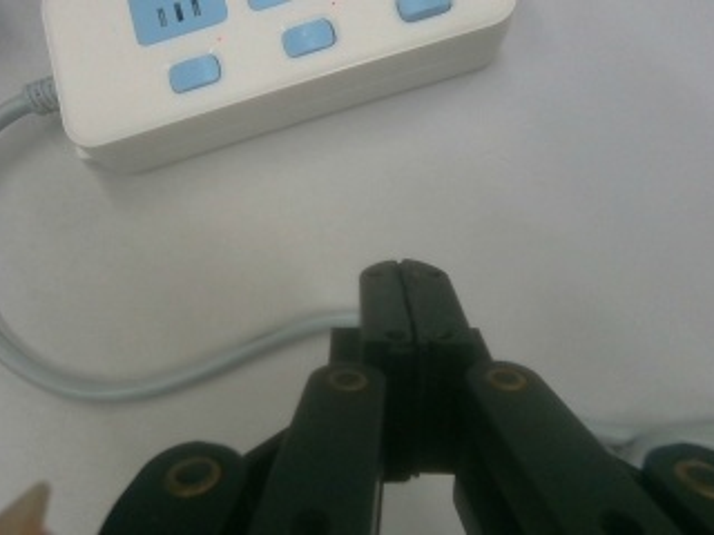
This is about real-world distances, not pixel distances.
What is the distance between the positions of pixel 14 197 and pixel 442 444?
0.203 metres

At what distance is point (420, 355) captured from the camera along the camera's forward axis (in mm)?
82

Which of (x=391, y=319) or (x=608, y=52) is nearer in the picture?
(x=391, y=319)

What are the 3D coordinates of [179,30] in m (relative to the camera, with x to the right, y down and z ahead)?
(-0.063, -0.085, 0.172)

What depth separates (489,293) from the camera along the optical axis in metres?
0.181

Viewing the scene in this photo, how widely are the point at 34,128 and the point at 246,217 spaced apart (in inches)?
3.96

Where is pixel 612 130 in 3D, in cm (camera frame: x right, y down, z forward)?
(9.9, -5.3, 18.8)

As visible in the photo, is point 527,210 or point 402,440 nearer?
point 402,440

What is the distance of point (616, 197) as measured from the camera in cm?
18.3

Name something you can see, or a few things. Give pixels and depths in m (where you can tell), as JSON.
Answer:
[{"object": "cable", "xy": [110, 386]}, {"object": "strip", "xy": [275, 67], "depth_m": 0.168}]

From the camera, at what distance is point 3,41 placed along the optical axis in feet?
0.690

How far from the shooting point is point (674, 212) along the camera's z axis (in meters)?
0.181

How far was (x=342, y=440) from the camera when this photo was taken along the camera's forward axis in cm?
6.0

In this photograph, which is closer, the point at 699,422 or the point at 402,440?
the point at 402,440

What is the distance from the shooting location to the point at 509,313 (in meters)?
0.179

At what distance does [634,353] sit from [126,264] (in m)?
0.195

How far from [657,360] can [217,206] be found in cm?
17.4

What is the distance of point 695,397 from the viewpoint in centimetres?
17.1
